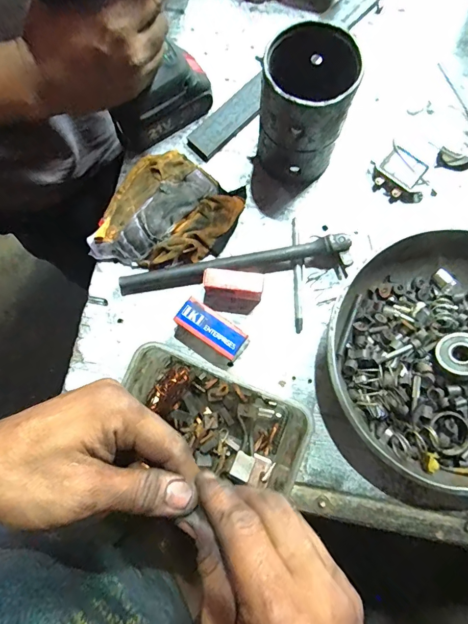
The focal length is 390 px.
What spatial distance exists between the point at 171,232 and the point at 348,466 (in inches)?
12.44

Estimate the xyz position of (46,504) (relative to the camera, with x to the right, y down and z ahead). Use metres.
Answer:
(-0.091, 0.094, 0.189)

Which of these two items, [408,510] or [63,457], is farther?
[408,510]

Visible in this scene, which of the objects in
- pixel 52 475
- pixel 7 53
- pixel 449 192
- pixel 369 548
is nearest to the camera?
pixel 52 475

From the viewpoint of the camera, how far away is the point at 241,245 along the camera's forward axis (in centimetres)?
45.0

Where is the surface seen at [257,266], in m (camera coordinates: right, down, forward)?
(0.026, -0.051, 0.429)

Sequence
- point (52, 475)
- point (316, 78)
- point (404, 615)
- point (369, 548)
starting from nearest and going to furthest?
point (52, 475) → point (316, 78) → point (404, 615) → point (369, 548)

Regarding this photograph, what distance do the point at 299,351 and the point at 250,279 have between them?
0.320 feet

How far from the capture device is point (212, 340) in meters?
0.40

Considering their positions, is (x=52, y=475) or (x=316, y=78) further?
(x=316, y=78)

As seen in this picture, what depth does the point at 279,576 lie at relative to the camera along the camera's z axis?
172 mm

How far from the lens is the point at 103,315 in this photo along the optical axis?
44.3 cm

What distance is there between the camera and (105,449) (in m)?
0.21

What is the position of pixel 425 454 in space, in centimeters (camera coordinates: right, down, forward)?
(18.2, 13.6, 36.8)

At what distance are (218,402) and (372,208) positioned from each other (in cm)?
28.8

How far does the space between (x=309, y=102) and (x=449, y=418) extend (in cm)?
32.1

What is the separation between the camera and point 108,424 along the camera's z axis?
212 mm

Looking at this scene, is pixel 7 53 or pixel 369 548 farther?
pixel 369 548

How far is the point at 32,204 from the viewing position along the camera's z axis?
625mm

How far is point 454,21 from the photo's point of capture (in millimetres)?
508

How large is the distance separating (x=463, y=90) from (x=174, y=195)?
0.38 m

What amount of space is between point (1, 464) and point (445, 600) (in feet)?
5.06

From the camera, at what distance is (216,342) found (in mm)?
397
